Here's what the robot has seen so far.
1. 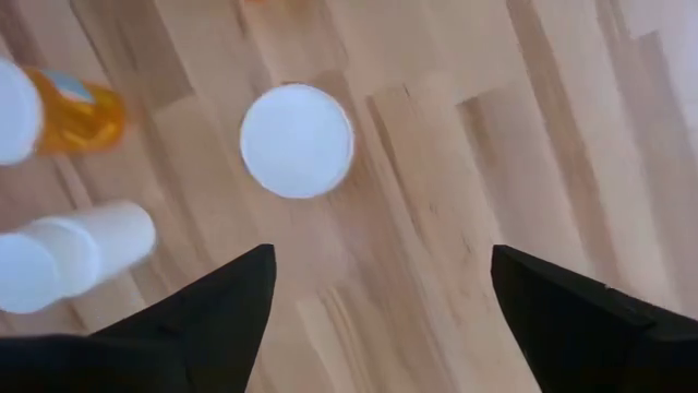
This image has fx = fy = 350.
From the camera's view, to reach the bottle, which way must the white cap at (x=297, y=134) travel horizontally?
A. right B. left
B. left
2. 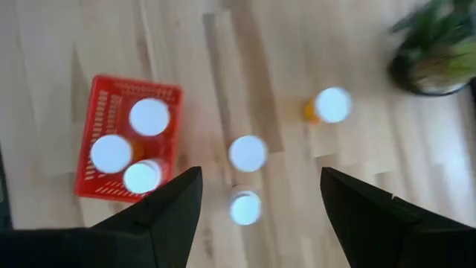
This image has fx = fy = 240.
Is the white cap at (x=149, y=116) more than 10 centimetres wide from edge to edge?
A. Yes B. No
B. No
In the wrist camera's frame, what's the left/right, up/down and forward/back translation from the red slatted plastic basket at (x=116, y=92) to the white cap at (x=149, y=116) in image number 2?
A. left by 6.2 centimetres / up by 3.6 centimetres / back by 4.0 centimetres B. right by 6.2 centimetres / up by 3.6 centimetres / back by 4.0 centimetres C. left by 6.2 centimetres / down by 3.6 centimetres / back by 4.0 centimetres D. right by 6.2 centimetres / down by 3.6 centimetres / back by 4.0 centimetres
D. right by 6.2 centimetres / down by 3.6 centimetres / back by 4.0 centimetres
